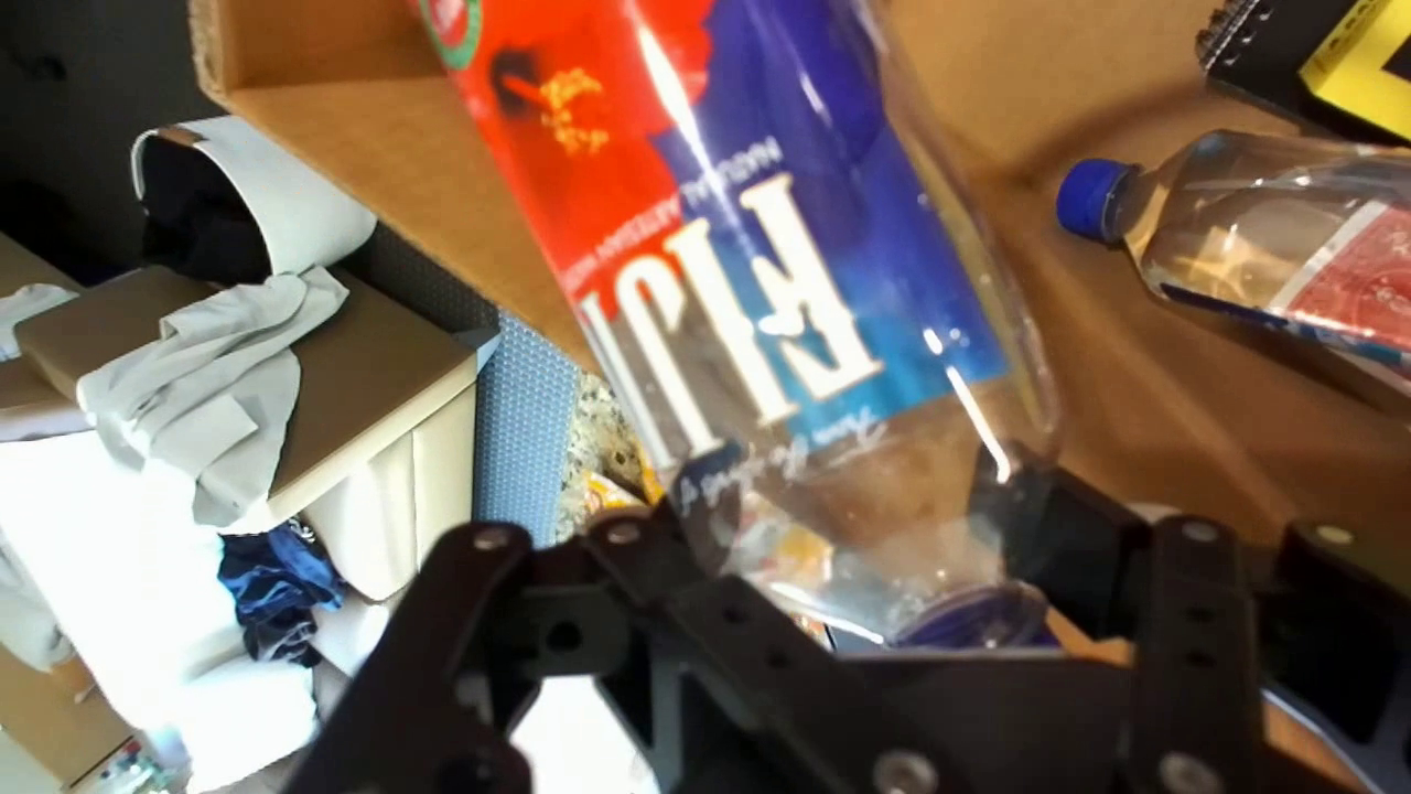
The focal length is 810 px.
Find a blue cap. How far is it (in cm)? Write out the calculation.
Position in the image: (1095, 178)
Opposite edges: (1082, 235), (1102, 158)
Span in pixels = √((1102 − 1082)² + (235 − 158)²) = 80 px
True span ≈ 3.1 cm
Distance from the camera = focal length × true span ÷ span in pixels = 810 × 3.1 ÷ 80 = 31.4 cm
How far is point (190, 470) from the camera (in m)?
1.588
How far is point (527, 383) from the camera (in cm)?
220.3
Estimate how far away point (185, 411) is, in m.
1.633
